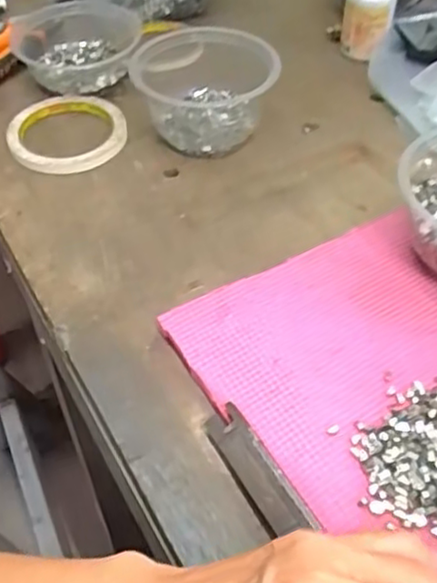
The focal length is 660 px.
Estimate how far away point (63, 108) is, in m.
0.551
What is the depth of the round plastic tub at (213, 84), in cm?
54.7
